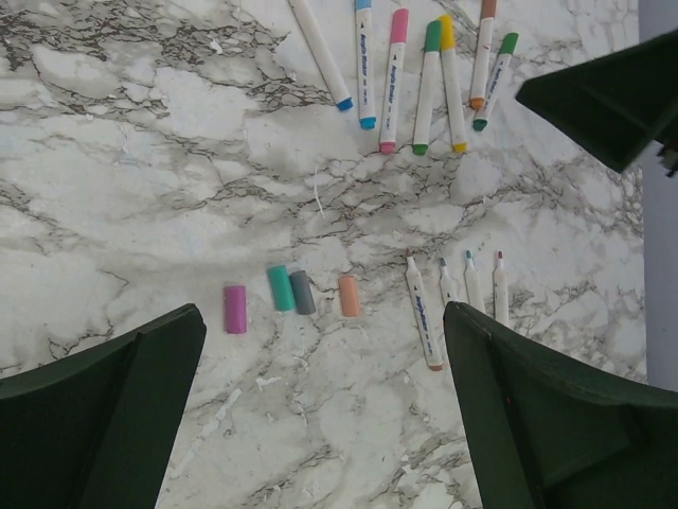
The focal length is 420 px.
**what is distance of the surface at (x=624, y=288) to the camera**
58.8 cm

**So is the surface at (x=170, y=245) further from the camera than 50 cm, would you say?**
no

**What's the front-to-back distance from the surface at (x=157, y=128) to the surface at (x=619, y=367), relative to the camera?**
33.0 cm

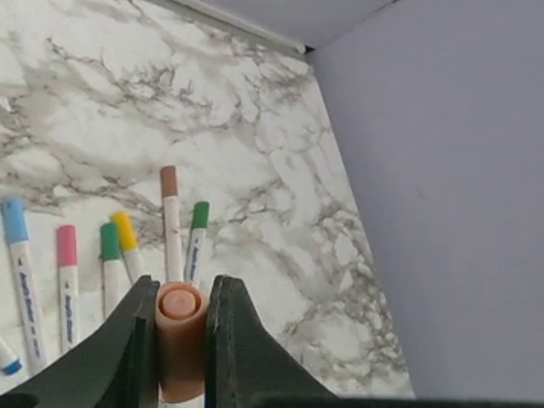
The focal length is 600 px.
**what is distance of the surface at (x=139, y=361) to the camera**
9.3 cm

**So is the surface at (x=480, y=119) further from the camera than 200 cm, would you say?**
no

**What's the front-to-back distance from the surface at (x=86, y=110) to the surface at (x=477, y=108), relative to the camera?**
30.7 cm

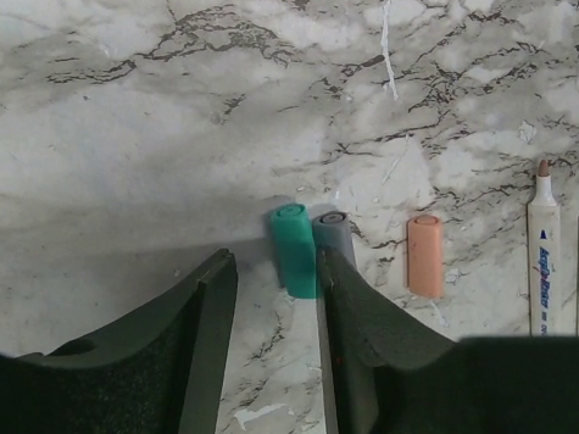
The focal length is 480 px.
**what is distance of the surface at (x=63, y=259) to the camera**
13.1 cm

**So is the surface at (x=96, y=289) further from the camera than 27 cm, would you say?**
no

